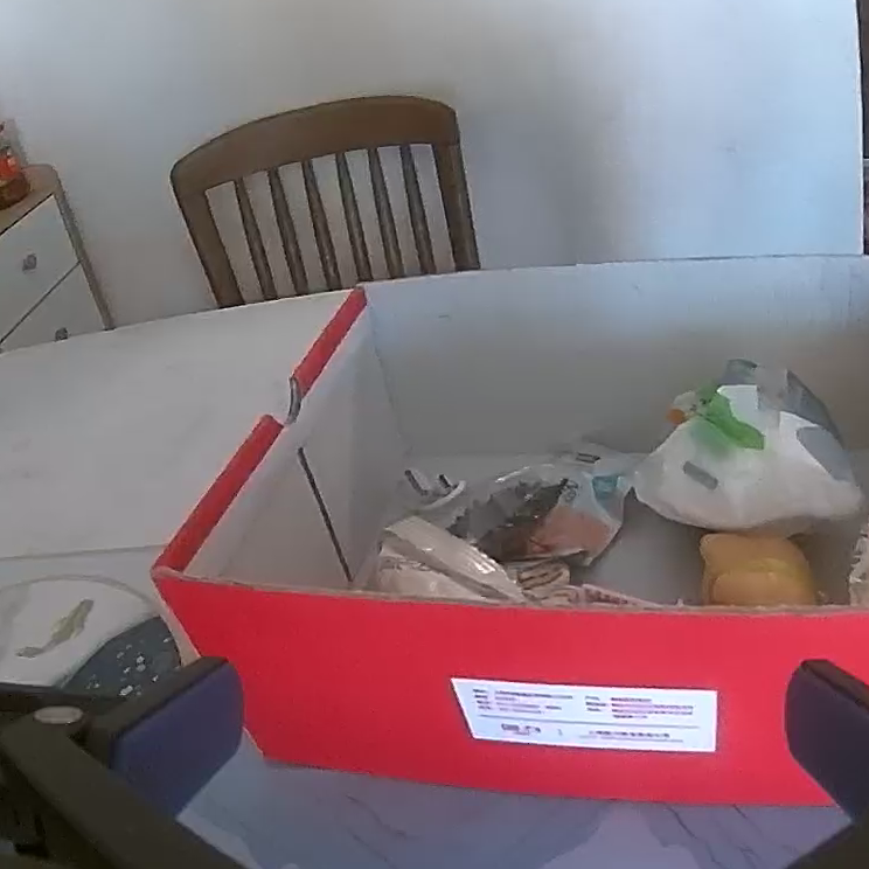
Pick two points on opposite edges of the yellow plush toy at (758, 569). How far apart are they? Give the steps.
True size ≈ 4.0 cm
Edges: (704, 569), (811, 569)
Size in the image = 811 - 704 = 107 px
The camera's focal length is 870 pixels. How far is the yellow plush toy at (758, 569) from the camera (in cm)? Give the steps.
Depth = focal length × true size / size in the image = 870 × 4.0 / 107 = 32.5 cm
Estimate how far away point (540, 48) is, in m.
1.149
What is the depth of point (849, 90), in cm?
115.0
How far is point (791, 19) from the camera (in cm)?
109.5
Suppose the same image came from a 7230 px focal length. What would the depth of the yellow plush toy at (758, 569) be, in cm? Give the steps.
Depth = focal length × true size / size in the image = 7230 × 4.0 / 107 = 270.3 cm
